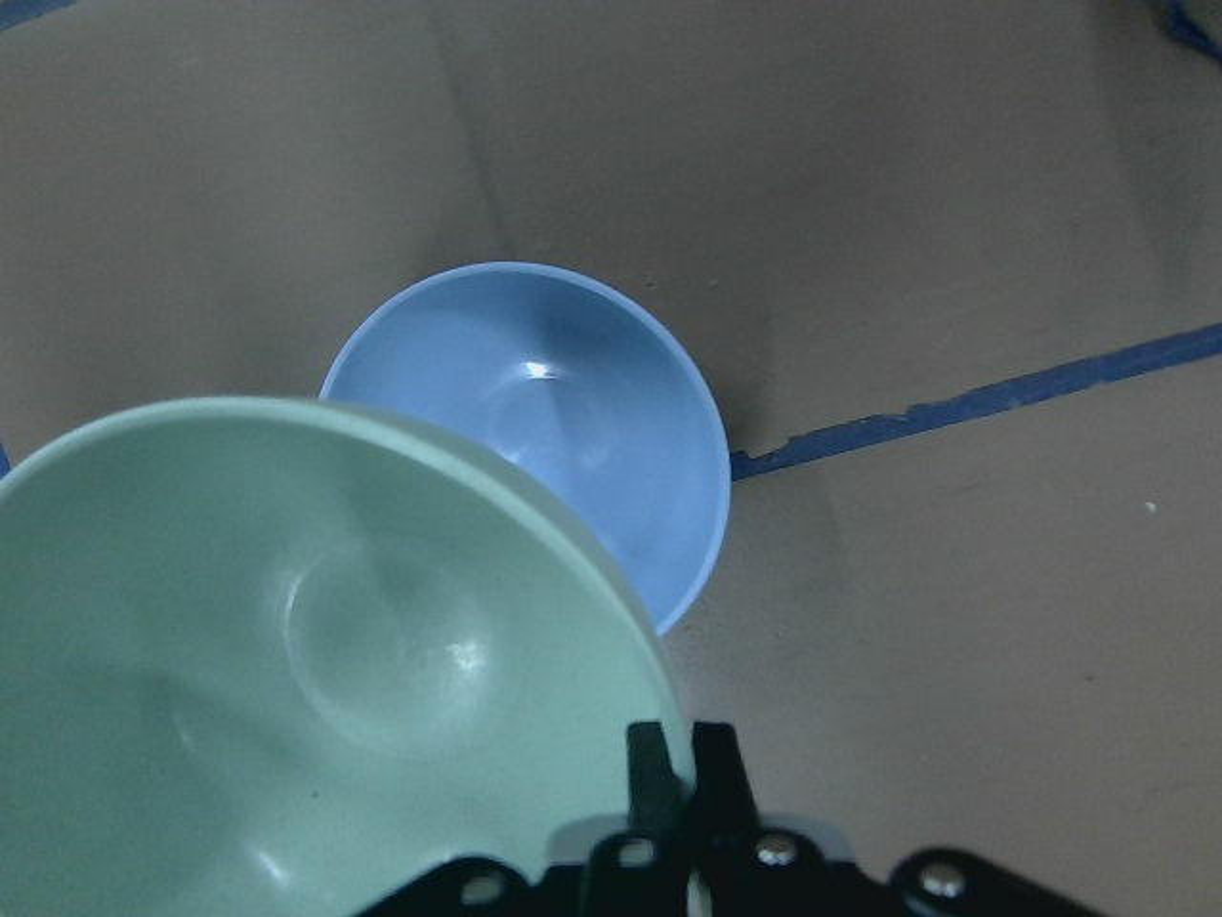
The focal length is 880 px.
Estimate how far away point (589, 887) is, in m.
0.11
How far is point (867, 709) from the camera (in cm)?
33.0
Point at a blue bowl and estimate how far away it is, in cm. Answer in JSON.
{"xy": [531, 362], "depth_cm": 30.7}
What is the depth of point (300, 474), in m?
0.17
